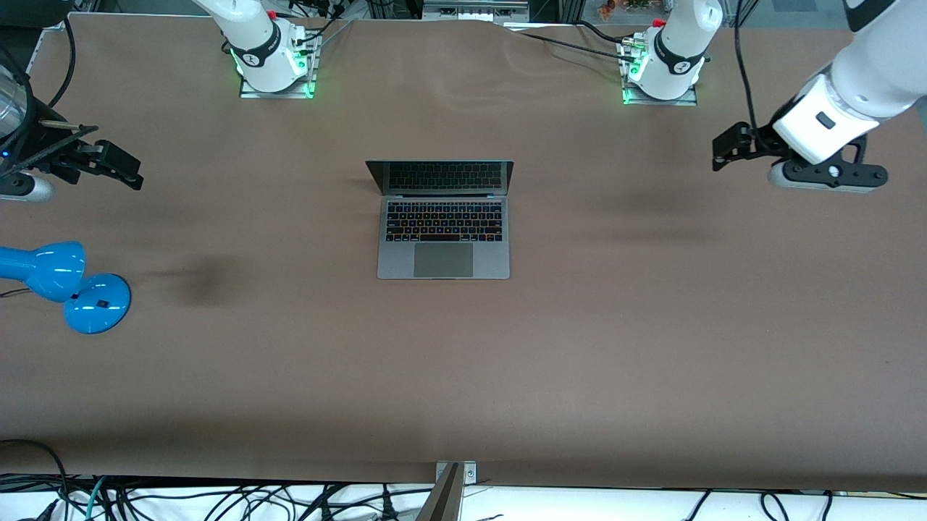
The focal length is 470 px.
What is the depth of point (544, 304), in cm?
107.5
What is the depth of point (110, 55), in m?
1.295
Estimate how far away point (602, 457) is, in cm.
97.0
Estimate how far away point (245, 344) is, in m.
1.045
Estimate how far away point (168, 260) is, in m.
1.110
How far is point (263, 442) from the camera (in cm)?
97.9
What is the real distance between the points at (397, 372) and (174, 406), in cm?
47.5
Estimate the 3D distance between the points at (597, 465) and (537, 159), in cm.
71.7
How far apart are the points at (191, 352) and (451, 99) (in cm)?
86.5
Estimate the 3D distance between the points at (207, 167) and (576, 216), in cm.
92.5
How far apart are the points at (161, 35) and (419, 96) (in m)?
0.759
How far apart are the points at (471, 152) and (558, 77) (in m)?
0.322
